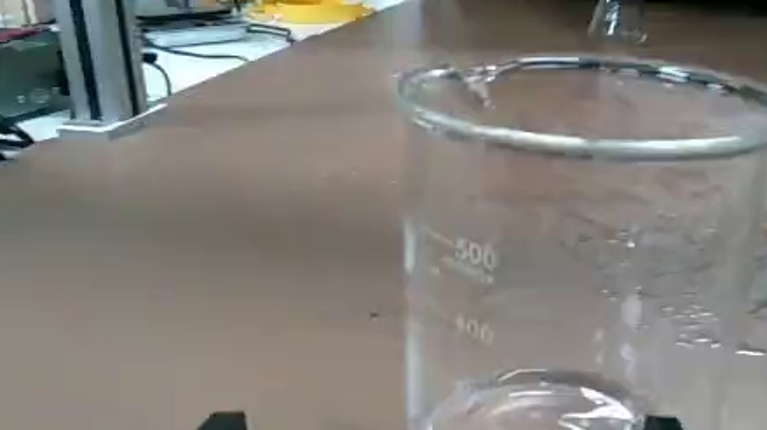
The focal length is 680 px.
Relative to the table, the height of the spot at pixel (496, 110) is 0.103 m.
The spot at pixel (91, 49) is 0.064 m above the table.
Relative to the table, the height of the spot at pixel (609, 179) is 0.100 m.
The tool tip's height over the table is 0.048 m.
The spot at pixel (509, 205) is 0.092 m above the table.
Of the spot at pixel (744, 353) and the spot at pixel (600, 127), the spot at pixel (600, 127) is higher.
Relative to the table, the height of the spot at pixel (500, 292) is 0.067 m.
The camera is 0.156 m above the table.
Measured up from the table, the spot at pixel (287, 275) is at 0.000 m.
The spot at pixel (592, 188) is 0.098 m above the table.
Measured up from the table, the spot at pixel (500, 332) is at 0.057 m.
